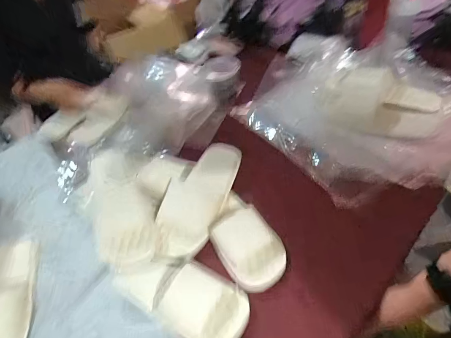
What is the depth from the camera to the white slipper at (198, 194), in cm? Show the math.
Edge pixels: (217, 142), (171, 259)
Physical size across the view ~ 26.0 cm
Apparent size = sqrt((217 - 171)**2 + (259 - 142)**2) = 126 px
Focal length ~ 300 px
Distance from the camera = focal length * physical size / apparent size = 300 * 26.0 / 126 = 61.9 cm
